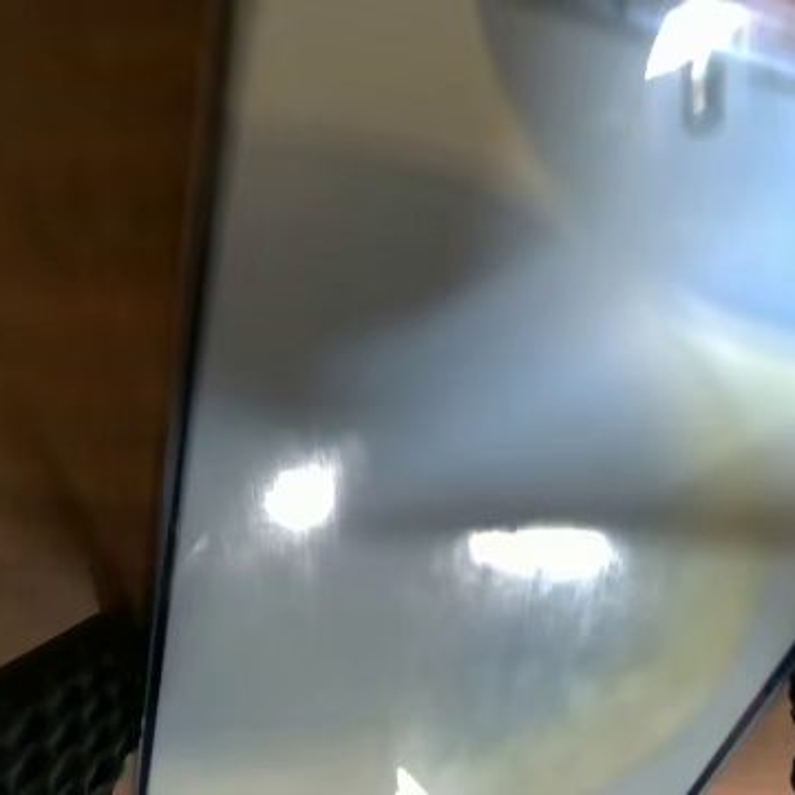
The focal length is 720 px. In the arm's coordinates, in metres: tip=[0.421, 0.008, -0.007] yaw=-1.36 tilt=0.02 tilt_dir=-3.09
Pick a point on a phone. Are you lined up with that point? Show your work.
Phone: pixel (639, 255)
Going straight down, the gripper lands at: (441, 652)
Error right in the image ≈ 0.019 m
Error up in the image ≈ 0.054 m
Image right, in the arm's axes = (cos(yaw), sin(yaw)) = (cos(-1.36), sin(-1.36)) = (0.209, -0.978)
Image up, in the arm's axes = (-sin(yaw), cos(yaw)) = (0.978, 0.209)
Move = error right × image right + error up × image up = 0.019 × (0.209, -0.978) + 0.054 × (0.978, 0.209) = (0.057, -0.007) m
Goal = tip + move = (0.421, 0.008) + (0.057, -0.007) = (0.478, 0.001) m
Distance to move = √(0.057² + (-0.007)²) = 0.057 m
Lined up (within 0.02 m)? 0.057 ≥ 0.02, so no
